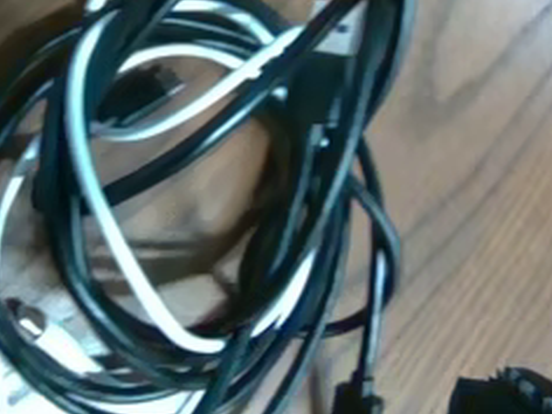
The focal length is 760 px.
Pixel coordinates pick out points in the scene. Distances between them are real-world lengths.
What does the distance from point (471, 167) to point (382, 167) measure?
0.044 m

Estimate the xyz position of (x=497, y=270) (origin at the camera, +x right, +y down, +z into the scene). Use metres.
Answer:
(0.081, 0.023, 0.318)

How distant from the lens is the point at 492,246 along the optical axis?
316mm

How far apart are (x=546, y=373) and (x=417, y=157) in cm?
10.9

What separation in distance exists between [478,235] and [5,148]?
189 mm

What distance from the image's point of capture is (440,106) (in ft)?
0.970

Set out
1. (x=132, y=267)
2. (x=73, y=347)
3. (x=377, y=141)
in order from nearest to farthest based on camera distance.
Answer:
(x=132, y=267) → (x=73, y=347) → (x=377, y=141)

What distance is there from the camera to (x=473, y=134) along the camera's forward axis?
0.307 metres

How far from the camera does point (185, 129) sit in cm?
23.0

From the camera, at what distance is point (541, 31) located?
1.080ft

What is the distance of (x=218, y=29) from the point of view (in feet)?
0.664

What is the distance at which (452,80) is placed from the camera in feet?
0.982

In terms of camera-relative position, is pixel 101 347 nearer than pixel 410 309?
Yes

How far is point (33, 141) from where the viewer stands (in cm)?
19.2

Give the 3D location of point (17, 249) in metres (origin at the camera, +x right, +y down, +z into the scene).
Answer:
(-0.070, 0.012, 0.199)

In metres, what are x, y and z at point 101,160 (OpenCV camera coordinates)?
(-0.050, -0.013, 0.212)

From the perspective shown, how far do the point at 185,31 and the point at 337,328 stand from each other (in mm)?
111

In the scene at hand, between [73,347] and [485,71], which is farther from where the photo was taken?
[485,71]

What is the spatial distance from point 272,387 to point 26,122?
0.386ft

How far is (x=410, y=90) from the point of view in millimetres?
286

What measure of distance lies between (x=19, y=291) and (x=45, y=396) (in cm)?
2.9

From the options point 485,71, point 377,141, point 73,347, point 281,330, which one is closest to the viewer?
point 73,347

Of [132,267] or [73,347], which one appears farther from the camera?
[73,347]
